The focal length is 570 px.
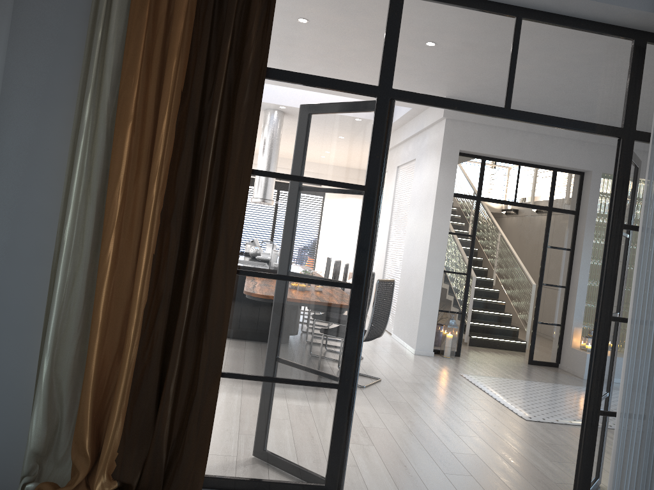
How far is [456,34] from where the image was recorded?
3.01m

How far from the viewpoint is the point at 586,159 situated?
7579mm

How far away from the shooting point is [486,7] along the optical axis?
3.02 m

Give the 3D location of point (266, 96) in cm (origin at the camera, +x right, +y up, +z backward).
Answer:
(-31, 68, -288)

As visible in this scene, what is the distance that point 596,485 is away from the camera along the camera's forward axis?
312 cm

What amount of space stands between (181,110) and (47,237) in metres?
0.83

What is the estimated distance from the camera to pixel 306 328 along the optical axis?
2.91m

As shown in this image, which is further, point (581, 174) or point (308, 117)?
point (581, 174)

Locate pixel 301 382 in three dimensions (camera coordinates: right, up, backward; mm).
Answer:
(-129, -781, -2902)

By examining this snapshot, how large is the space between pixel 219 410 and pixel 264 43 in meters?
1.80

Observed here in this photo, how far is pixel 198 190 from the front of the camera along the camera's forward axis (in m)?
2.48

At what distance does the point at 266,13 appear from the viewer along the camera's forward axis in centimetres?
254

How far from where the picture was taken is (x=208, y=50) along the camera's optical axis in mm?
2557

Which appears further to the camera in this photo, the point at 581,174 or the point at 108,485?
the point at 581,174

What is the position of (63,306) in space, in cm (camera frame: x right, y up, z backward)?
(-115, -33, -248)

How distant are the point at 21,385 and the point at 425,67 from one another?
2483 mm

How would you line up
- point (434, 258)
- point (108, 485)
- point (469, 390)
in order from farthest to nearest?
point (434, 258), point (469, 390), point (108, 485)

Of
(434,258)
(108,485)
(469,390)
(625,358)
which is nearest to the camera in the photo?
(108,485)

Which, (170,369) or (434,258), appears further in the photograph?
(434,258)

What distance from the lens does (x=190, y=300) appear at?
2.48 metres

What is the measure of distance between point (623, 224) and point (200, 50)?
2404mm

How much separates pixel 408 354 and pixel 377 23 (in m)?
5.10

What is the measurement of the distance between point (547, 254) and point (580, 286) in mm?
584
